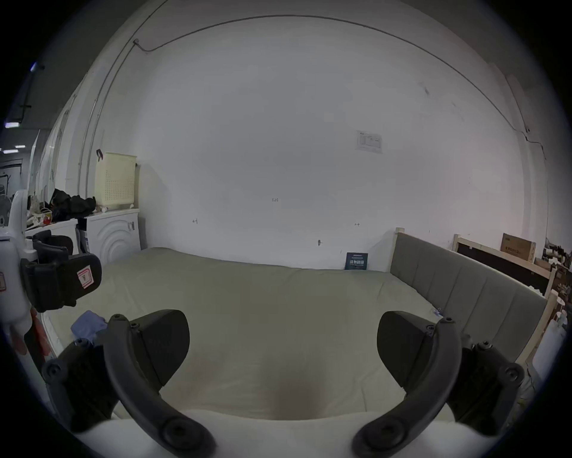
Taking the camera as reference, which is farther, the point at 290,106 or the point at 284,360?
the point at 290,106

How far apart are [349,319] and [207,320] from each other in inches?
22.31

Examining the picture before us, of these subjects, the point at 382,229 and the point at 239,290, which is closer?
the point at 239,290

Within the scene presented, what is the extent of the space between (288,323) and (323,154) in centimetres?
105.7

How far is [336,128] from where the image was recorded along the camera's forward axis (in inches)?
41.90

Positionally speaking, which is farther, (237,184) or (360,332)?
(237,184)

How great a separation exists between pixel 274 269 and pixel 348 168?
86.9cm

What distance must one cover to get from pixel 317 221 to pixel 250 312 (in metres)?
0.770

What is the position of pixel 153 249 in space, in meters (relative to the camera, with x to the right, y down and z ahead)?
(-1.111, 0.172, 1.137)

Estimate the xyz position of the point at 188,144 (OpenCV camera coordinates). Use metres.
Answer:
(-0.801, -0.695, 1.123)

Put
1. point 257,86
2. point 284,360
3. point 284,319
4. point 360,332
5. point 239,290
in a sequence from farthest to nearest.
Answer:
point 257,86, point 239,290, point 284,319, point 360,332, point 284,360

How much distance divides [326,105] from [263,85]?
1.712ft

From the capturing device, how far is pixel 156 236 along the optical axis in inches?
49.85

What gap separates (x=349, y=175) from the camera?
1.120m

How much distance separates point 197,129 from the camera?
109.9cm

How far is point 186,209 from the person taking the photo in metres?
1.212

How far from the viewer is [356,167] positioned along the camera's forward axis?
1106 mm

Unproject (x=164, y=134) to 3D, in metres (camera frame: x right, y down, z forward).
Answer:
(-1.099, -0.858, 1.109)

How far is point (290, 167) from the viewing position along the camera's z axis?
113.0cm

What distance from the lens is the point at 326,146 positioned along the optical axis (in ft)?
3.588

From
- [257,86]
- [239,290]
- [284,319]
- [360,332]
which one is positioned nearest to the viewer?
[360,332]

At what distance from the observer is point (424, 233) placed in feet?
3.777

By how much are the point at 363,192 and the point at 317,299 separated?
2.686 feet
